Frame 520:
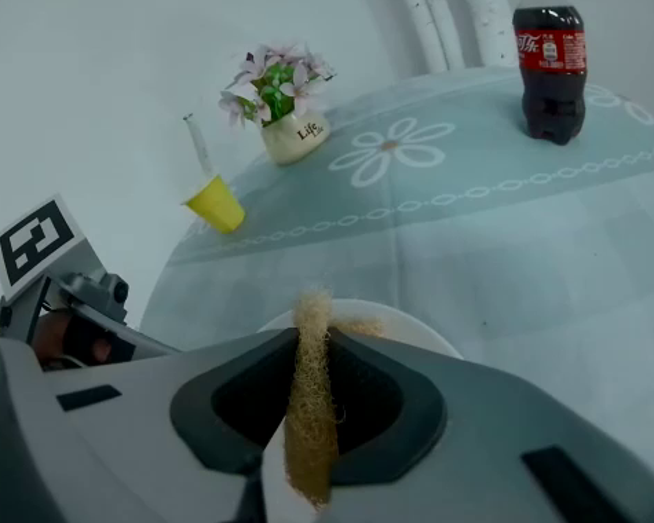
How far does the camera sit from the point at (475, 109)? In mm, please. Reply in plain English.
Approximately 196 mm.
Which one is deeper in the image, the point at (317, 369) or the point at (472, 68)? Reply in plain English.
The point at (472, 68), it's more distant.
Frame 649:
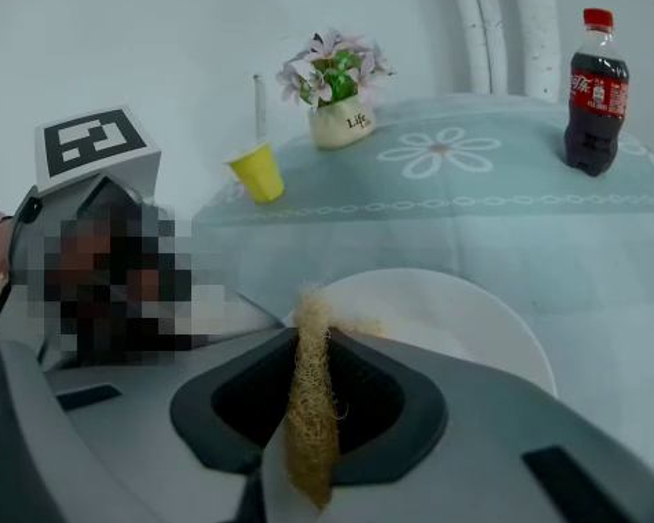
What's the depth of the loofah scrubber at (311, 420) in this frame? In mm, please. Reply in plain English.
Close to 97 mm.
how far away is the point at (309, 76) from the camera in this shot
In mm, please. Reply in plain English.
That's 235 mm.
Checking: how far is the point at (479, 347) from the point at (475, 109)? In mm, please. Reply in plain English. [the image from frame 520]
Just about 284 mm.
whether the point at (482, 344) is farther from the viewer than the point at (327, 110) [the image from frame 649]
no
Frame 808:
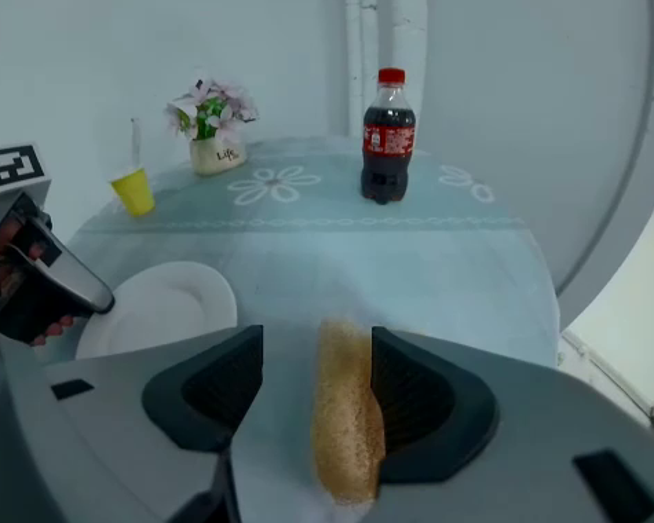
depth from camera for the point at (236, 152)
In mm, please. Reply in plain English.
386 mm, roughly.
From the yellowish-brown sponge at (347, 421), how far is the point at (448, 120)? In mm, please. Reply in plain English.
About 679 mm.
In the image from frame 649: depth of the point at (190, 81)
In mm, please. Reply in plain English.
412 mm, roughly.
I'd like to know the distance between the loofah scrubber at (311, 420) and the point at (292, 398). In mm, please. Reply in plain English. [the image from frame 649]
Looks like 15 mm.
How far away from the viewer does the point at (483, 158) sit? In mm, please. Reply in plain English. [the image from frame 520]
151 mm, roughly.
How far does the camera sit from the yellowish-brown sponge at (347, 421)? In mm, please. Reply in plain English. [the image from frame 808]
About 97 mm.
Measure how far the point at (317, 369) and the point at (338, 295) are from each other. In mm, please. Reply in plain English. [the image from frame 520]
About 54 mm.
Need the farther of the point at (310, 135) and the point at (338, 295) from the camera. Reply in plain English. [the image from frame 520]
The point at (310, 135), by depth.
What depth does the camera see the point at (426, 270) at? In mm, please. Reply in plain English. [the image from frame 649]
I'd say 125 mm.
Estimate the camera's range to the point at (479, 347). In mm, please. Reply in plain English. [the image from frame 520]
Somewhere near 90 mm.
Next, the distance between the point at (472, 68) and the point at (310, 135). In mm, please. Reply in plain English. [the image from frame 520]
That's roughly 397 mm.
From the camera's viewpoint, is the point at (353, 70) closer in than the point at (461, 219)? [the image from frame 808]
no
